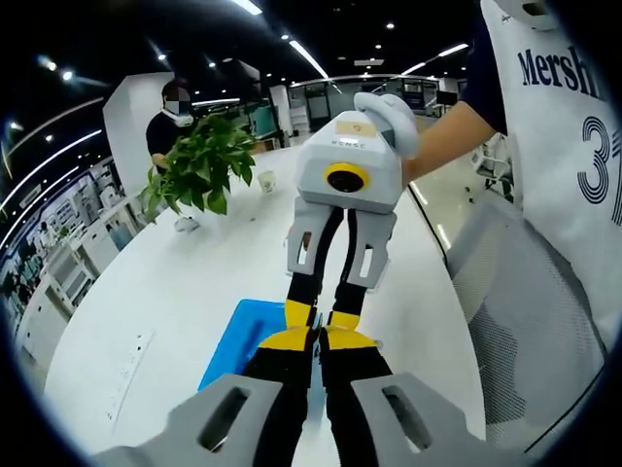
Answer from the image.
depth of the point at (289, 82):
5054 mm
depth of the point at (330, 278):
375 mm
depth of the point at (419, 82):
4289 mm
